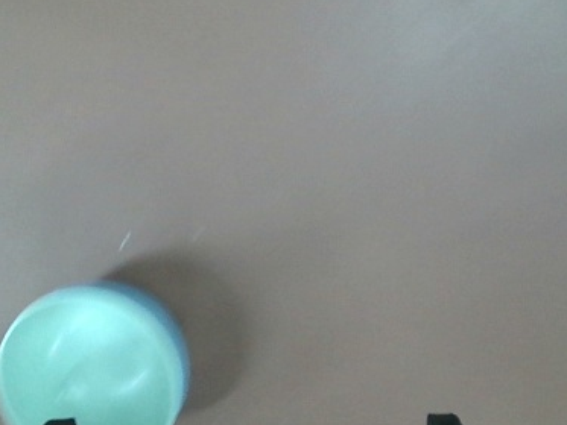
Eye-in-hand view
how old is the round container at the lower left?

The photo can't show its age, so I can't tell.

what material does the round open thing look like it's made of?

It looks like smooth plastic, though it could be a glazed material.

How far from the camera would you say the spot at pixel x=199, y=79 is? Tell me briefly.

Roughly 44.6 cm from the viewpoint.

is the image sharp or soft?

Soft and a bit blurry

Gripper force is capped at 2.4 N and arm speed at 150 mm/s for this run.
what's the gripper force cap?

The gripper force cap is 2.4 N.

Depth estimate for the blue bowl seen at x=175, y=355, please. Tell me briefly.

About 42.0 cm from the camera.

